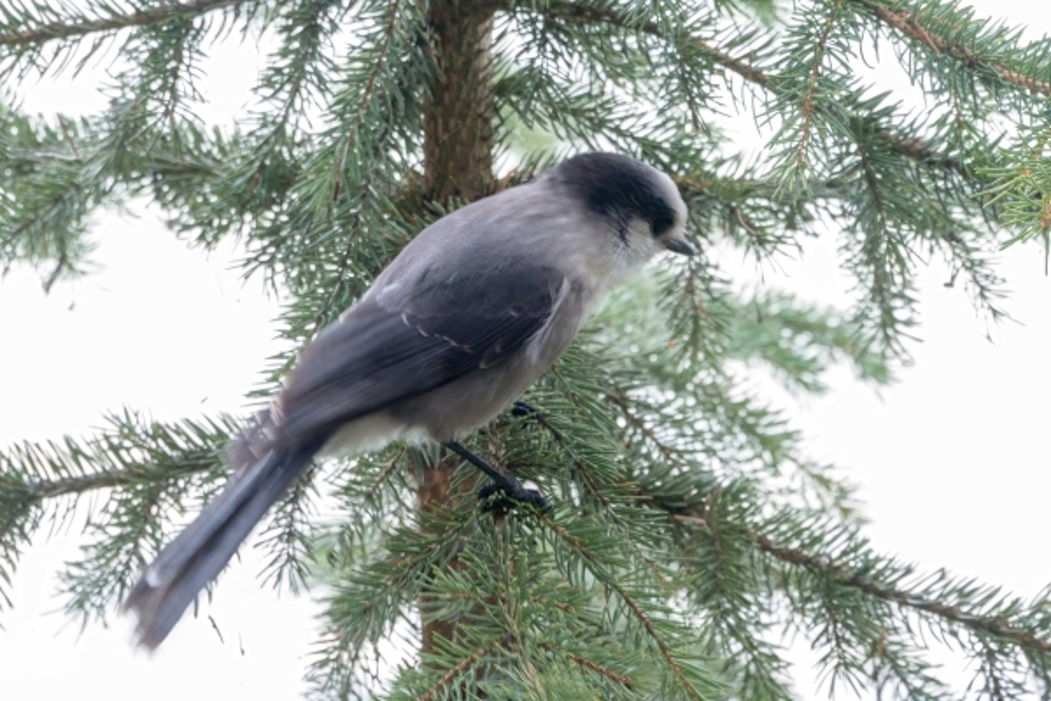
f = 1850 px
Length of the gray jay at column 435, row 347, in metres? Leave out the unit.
0.265
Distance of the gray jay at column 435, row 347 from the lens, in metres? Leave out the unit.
0.710
